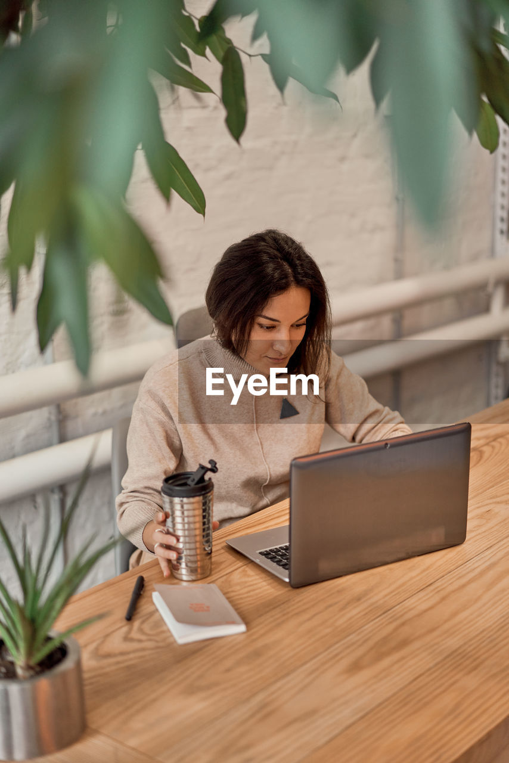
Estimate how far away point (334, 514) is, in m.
1.164
